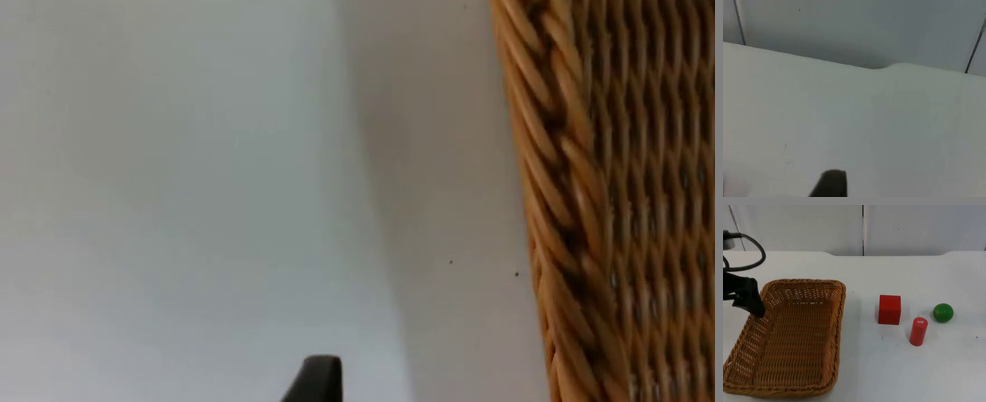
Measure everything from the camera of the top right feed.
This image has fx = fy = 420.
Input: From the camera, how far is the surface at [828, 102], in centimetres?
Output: about 67.1 centimeters
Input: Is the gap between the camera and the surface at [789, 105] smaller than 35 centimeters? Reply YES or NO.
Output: NO
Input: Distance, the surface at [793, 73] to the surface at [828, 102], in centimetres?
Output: about 8.4 centimeters
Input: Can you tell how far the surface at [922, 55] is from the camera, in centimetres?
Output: about 71.3 centimeters
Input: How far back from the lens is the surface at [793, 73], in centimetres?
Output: about 70.6 centimeters
